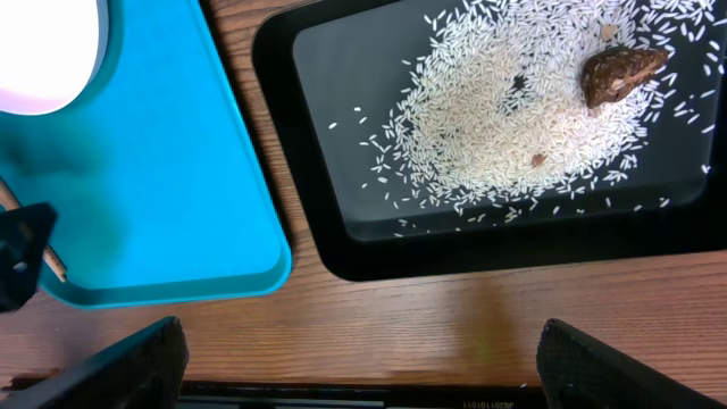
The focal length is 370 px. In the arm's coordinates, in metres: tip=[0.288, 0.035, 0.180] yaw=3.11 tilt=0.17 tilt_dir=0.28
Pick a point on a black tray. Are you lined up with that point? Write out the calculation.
Black tray: pixel (354, 225)
Where the gripper would land: (406, 131)
Gap right in the image ≈ -0.037 m
Gap up in the image ≈ -0.081 m
Image right, in the arm's axes = (cos(yaw), sin(yaw)) = (cos(3.11), sin(3.11)) = (-1.000, 0.032)
Image up, in the arm's axes = (-sin(yaw), cos(yaw)) = (-0.032, -1.000)
Move = gap right × image right + gap up × image up = -0.037 × (-1.000, 0.032) + (-0.081) × (-0.032, -1.000) = (0.040, 0.080) m
New position = tip + move = (0.288, 0.035) + (0.040, 0.080) = (0.328, 0.115) m
Length of the move = √(0.040² + 0.080²) = 0.089 m
Lined up (within 0.02 m)? 0.089 ≥ 0.02, so no
